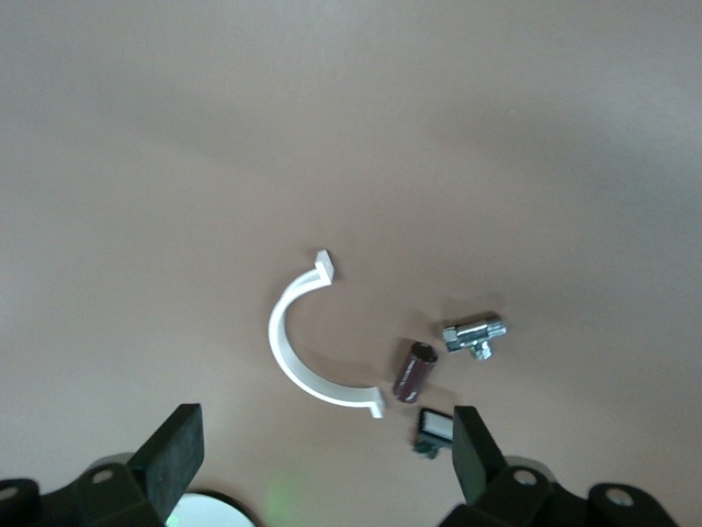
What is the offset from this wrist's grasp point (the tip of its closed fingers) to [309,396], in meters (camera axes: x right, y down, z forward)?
(-0.043, 0.091, 0.343)

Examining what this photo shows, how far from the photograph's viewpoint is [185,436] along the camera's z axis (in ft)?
0.45

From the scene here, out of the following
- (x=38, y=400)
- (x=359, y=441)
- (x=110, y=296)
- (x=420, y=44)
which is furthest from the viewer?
(x=38, y=400)

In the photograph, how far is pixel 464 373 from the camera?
0.46m

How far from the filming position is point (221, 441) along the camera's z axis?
1.872ft

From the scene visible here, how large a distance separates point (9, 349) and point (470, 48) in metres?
0.66

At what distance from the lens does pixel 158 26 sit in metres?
0.35

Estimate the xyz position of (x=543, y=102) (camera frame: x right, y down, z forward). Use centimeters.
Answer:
(14.8, -12.9, 33.0)

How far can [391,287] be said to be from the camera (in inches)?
16.68

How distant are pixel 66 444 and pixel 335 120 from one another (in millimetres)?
632

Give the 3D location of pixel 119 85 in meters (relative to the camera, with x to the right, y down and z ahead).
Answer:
(-0.212, -0.165, 0.379)

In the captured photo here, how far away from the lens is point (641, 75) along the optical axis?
1.021ft

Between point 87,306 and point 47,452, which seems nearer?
point 87,306

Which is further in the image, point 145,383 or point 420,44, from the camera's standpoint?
point 145,383

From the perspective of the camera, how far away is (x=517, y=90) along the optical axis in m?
0.33

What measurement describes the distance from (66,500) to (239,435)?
49.1 centimetres

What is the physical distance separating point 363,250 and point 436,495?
1.159 feet

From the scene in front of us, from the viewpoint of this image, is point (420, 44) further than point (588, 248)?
No

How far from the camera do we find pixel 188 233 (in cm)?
43.5

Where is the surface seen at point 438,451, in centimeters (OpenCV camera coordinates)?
(9.7, 21.2, 49.0)

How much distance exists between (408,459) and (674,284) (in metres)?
0.35

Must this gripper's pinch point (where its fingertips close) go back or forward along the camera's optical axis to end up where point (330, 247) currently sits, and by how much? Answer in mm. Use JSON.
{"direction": "forward", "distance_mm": 251}

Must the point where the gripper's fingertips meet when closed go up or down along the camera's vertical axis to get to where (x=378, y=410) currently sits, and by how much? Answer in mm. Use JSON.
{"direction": "down", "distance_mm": 94}

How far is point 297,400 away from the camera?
0.51 meters

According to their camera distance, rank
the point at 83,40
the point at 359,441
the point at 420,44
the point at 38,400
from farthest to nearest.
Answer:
the point at 38,400 → the point at 359,441 → the point at 83,40 → the point at 420,44

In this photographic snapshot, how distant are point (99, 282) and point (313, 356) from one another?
260 mm

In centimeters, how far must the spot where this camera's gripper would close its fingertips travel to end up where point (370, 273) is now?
26.4
